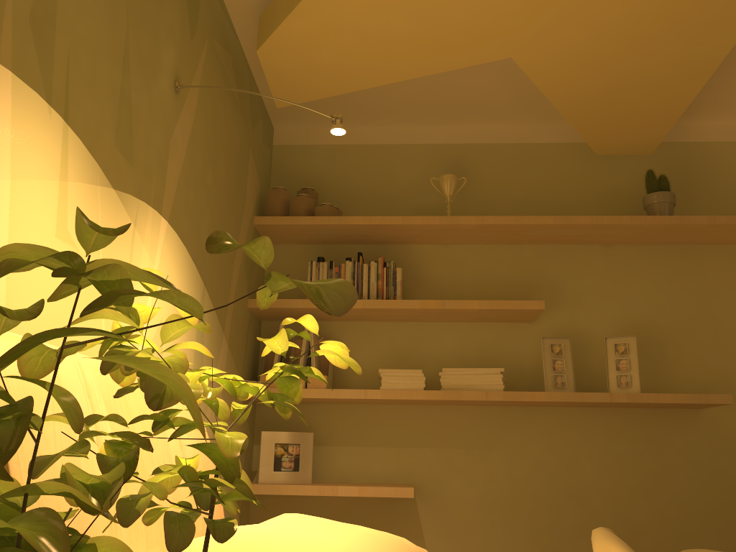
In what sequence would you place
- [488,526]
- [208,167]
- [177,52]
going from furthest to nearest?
[488,526]
[208,167]
[177,52]

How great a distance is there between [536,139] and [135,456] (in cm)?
310

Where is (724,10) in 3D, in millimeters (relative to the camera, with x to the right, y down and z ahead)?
(1190, -886, 2126)

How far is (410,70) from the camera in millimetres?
2494

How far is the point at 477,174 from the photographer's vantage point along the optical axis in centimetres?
333

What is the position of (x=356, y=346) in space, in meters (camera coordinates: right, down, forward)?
(-0.05, 0.35, 3.12)

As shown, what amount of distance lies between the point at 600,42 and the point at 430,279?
1.34 meters

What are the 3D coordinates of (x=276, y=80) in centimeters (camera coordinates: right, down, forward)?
(-37, -79, 257)

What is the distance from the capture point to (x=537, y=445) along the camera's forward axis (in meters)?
2.95

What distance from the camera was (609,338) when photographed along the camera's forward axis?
291 cm

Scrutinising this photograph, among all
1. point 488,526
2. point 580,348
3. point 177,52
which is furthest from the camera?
point 580,348

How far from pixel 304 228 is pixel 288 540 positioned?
6.58ft

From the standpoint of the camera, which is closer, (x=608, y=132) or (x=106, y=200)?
(x=106, y=200)

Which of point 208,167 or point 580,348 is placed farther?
point 580,348

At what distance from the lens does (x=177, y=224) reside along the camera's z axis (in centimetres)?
199

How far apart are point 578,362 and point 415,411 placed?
0.81 m

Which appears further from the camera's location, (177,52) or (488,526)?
(488,526)

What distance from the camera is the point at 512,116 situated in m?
3.29

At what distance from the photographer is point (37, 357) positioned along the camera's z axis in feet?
1.41

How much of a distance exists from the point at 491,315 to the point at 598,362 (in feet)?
1.90

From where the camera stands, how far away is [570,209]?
325 centimetres

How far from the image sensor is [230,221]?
2595 mm

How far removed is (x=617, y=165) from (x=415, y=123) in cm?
107
